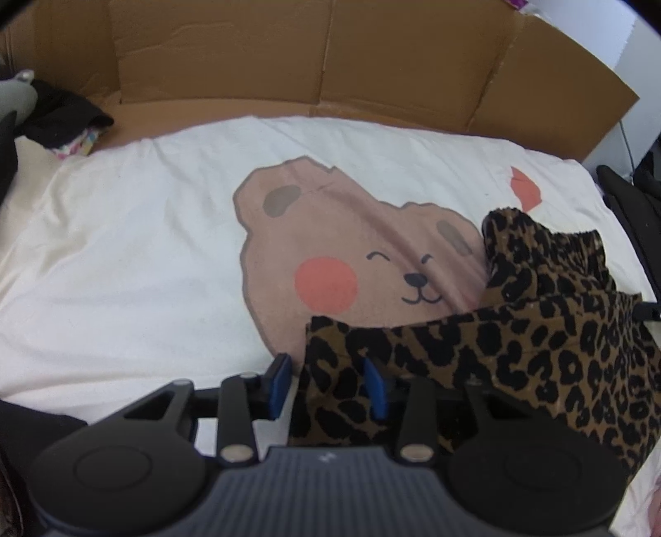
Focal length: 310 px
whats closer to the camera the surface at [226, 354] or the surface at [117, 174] the surface at [226, 354]
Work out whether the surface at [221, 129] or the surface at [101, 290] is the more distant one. the surface at [221, 129]
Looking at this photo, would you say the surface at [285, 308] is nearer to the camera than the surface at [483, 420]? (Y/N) N
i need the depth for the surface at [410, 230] 20.6 centimeters
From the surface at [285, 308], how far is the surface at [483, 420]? 12.0 centimeters
